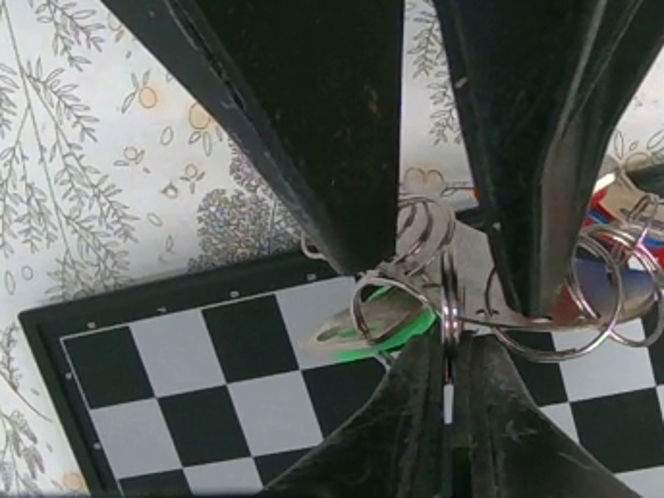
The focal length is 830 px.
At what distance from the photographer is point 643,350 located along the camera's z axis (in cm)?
31.3

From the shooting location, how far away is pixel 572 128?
0.332ft

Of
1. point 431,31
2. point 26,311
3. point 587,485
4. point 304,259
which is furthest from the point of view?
point 26,311

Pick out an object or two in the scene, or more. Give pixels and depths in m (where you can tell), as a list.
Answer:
- split ring (446, 282)
- chessboard (192, 394): 0.381 m
- green key (394, 327)

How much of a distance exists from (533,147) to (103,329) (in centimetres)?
32.2

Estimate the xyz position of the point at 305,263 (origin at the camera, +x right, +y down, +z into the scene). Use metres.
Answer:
(-0.009, 0.006, 0.348)

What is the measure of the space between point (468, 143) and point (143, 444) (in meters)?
0.33

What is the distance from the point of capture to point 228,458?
38.5 cm

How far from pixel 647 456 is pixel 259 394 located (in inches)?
6.57

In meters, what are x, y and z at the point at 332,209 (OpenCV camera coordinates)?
(0.001, -0.006, 0.125)

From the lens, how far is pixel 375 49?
0.400ft

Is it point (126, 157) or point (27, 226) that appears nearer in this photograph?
point (126, 157)

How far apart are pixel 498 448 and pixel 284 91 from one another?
0.05 meters

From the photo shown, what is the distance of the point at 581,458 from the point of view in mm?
85

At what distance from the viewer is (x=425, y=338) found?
0.437 ft

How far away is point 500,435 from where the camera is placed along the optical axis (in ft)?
0.30

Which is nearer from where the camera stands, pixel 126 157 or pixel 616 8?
pixel 616 8

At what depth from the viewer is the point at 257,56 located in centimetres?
10.2
